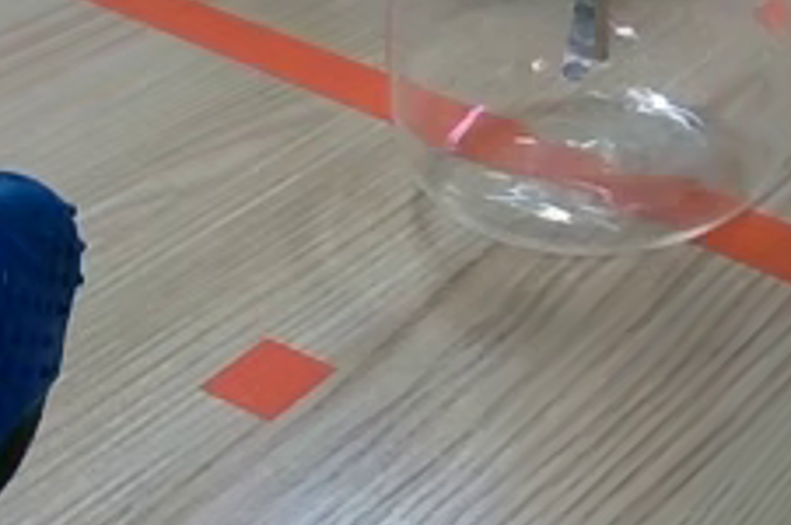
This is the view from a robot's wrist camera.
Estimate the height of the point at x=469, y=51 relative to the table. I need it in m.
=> 0.050
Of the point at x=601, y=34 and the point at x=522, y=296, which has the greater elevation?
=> point at x=601, y=34
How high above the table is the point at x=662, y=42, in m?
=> 0.052
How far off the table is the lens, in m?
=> 0.177
